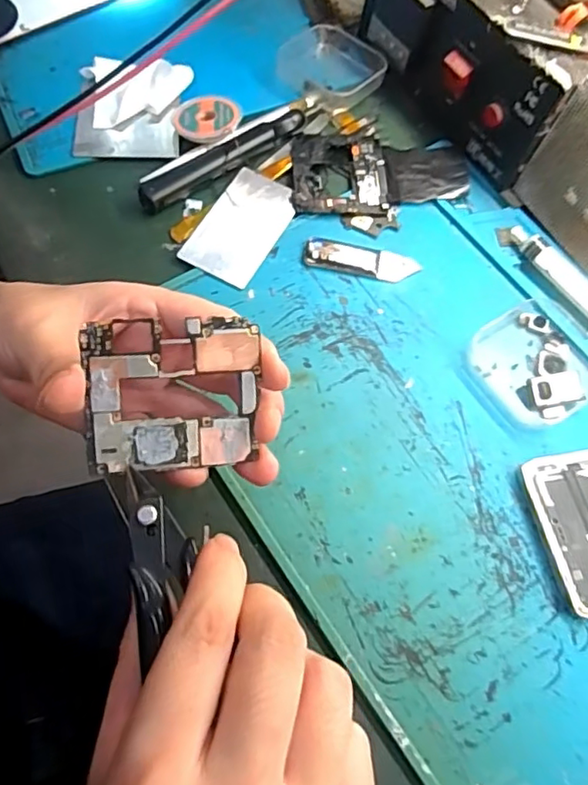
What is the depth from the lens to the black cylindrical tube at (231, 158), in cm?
37.5
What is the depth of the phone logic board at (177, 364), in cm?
22.5
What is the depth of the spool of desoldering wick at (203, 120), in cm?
38.4
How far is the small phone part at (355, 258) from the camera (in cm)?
34.9
